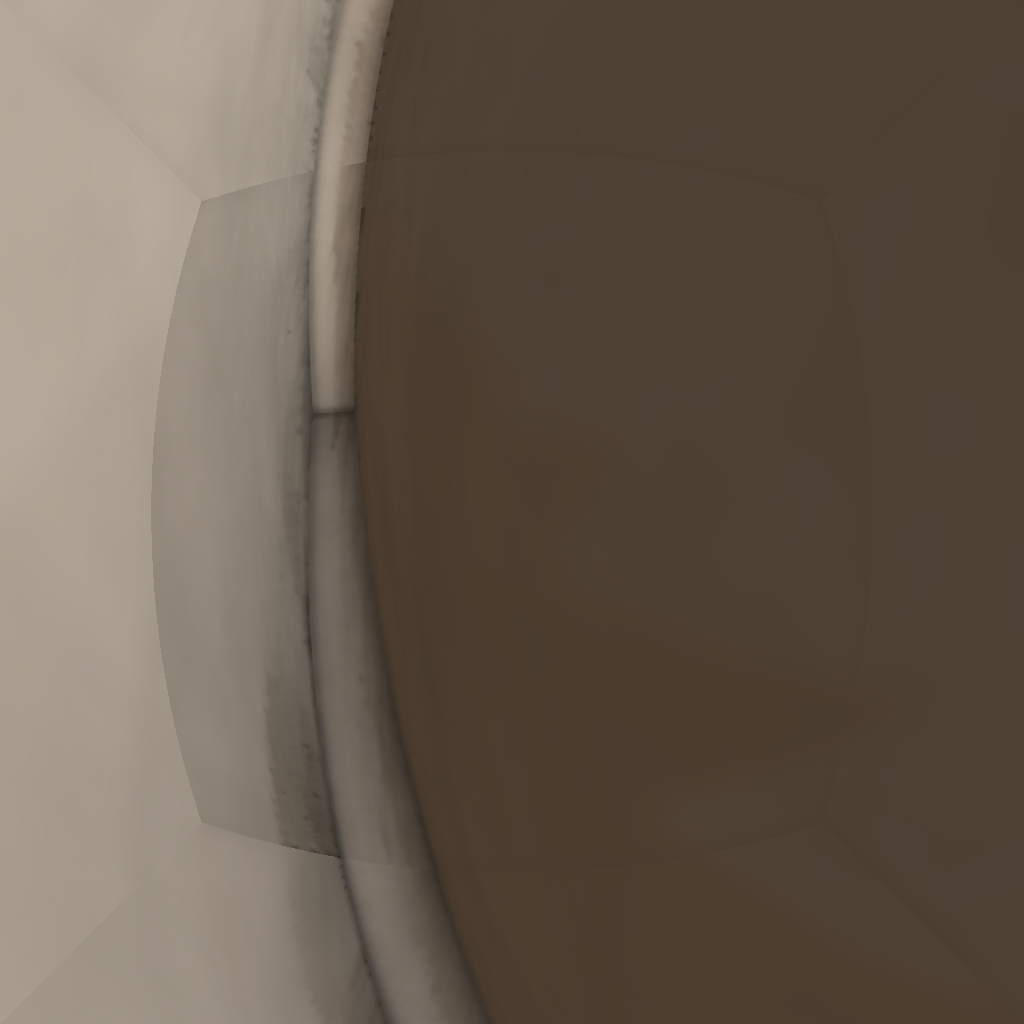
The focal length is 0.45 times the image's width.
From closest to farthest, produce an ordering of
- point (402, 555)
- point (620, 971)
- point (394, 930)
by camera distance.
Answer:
point (620, 971), point (402, 555), point (394, 930)

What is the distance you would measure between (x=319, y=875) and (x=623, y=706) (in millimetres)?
559

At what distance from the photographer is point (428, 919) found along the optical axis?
510 millimetres

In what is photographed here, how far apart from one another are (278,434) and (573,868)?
740mm

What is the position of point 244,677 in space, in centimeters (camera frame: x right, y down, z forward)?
(-22.9, 14.2, 33.0)

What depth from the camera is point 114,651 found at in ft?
0.435

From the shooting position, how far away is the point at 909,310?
2.4cm

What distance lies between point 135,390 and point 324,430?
135.9 centimetres

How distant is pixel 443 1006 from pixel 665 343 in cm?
84.5

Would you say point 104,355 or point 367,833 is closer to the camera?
point 104,355

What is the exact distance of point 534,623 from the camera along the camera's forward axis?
0.339 ft

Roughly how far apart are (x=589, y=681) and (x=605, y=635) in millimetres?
12

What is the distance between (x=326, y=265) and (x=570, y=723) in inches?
57.86

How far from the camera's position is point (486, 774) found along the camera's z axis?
164mm

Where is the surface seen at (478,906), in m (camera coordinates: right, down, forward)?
(-0.024, 0.281, 0.242)

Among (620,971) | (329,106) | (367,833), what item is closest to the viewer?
(620,971)

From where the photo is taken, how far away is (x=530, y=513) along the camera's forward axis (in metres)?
0.100

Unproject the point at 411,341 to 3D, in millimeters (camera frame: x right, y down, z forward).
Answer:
(-56, -95, 240)

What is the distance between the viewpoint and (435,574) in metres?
0.218

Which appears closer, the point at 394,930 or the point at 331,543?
the point at 394,930

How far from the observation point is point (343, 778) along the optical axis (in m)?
0.669

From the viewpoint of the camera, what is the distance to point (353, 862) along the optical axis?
559 millimetres

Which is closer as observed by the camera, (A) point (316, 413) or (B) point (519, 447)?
(B) point (519, 447)
